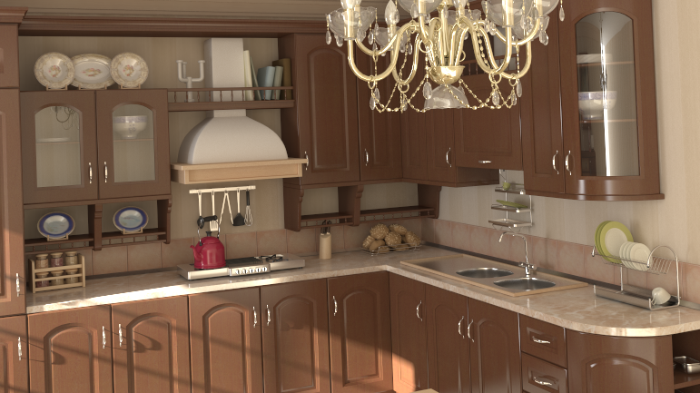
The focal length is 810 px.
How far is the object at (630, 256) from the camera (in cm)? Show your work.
Opposite edges: (633, 242), (633, 269)
Real span: about 12.1 cm
Span in pixels = 269 - 242 = 27 px
Depth = focal length * real span / span in pixels = 810 * 12.1 / 27 = 363.0 cm
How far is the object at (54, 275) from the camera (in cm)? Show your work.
Opposite edges: (29, 270), (85, 270)
Real span: about 30.8 cm
Span in pixels = 85 - 29 = 56 px
Depth = focal length * real span / span in pixels = 810 * 30.8 / 56 = 445.5 cm
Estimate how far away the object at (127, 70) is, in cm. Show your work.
Opposite edges: (110, 70), (148, 70)
Real span: about 21.7 cm
Span in pixels = 148 - 110 = 38 px
Depth = focal length * real span / span in pixels = 810 * 21.7 / 38 = 462.6 cm
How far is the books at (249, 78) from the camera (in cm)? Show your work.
Opposite edges: (247, 50), (249, 100)
Real span: about 30.8 cm
Span in pixels = sqrt((249 - 247)^2 + (100 - 50)^2) = 50 px
Depth = focal length * real span / span in pixels = 810 * 30.8 / 50 = 499.0 cm
